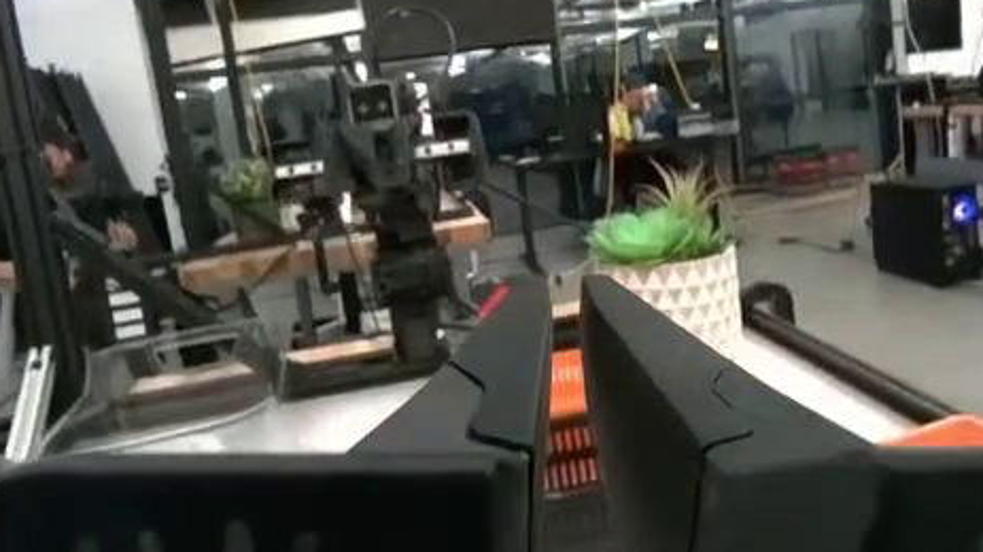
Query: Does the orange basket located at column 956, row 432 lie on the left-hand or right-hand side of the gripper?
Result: Right
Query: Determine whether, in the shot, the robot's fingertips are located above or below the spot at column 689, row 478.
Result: Above
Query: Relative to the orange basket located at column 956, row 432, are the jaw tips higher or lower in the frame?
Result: Higher
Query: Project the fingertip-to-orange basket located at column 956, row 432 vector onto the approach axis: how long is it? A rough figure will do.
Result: 23 cm
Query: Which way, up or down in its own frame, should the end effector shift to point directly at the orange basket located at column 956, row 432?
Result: Down
